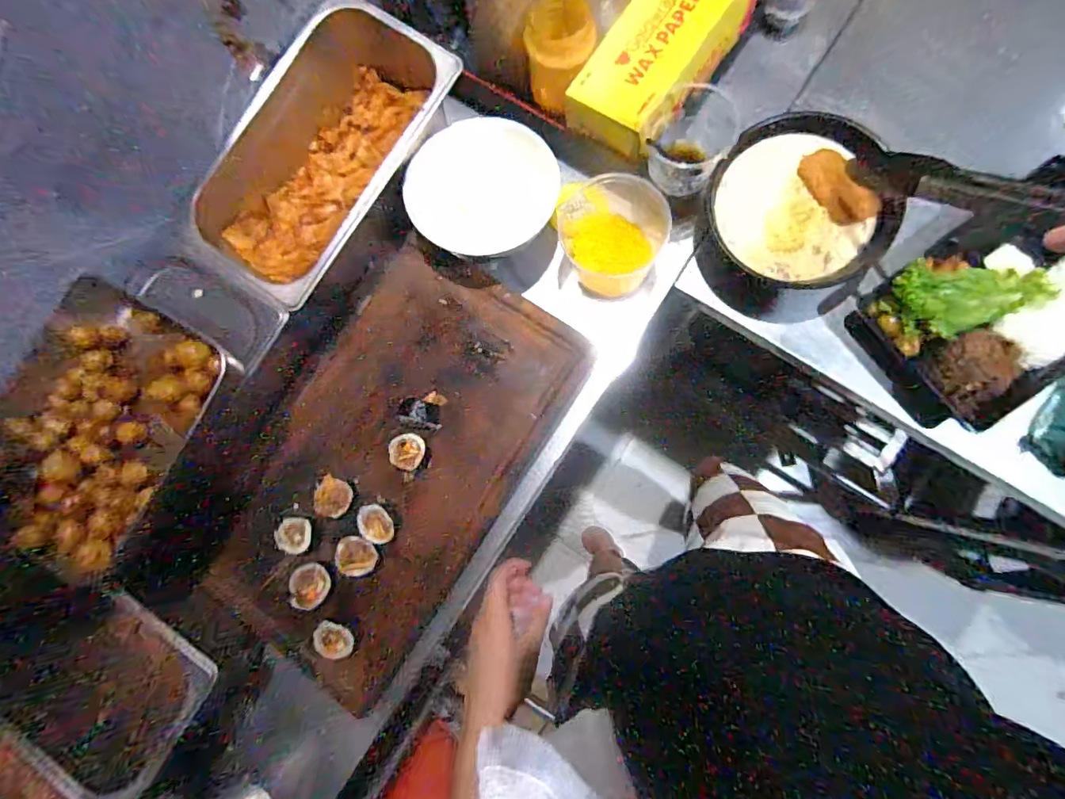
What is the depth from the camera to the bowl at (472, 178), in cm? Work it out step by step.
Edges: (403, 186), (561, 186)
True size across the line of sight ≈ 18.5 cm
Size in pixels = 561 - 403 = 158 px
Focal length ≈ 480 px
Distance from the camera = focal length * true size / size in pixels = 480 * 18.5 / 158 = 56.2 cm
